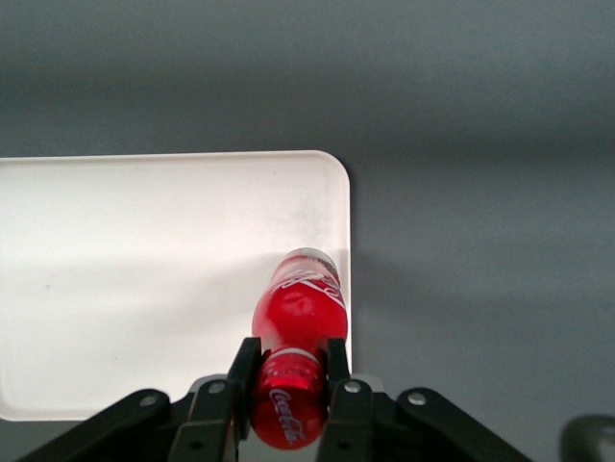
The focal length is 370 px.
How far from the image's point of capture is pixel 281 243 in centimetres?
36.4

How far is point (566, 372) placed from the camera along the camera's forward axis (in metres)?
0.374

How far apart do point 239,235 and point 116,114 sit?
16.6 centimetres

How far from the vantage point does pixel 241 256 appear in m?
0.365

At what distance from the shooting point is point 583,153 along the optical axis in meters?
0.354

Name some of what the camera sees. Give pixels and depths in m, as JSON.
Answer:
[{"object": "tray", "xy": [144, 250], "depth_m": 0.366}, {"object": "coke bottle", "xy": [296, 318], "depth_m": 0.167}]

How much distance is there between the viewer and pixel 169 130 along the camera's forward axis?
14.00 inches

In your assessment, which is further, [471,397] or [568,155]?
[471,397]

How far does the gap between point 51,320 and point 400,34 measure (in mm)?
445

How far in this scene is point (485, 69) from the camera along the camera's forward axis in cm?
34.7

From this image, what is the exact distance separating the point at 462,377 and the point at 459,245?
5.35 inches

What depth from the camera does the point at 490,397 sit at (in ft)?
1.238

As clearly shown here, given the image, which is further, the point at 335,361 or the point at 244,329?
the point at 244,329

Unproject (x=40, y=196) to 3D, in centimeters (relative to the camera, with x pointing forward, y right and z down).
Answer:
(36.2, -26.8, -3.4)

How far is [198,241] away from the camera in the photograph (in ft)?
1.195

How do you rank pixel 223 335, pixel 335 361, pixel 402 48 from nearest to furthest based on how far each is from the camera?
pixel 335 361
pixel 402 48
pixel 223 335

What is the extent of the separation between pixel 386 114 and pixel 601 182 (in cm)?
21.9

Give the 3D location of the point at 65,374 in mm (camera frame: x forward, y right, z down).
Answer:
(378, -254, 148)
